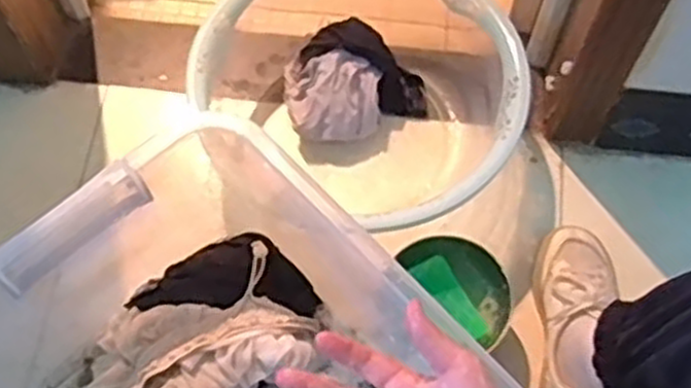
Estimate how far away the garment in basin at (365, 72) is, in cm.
100.7
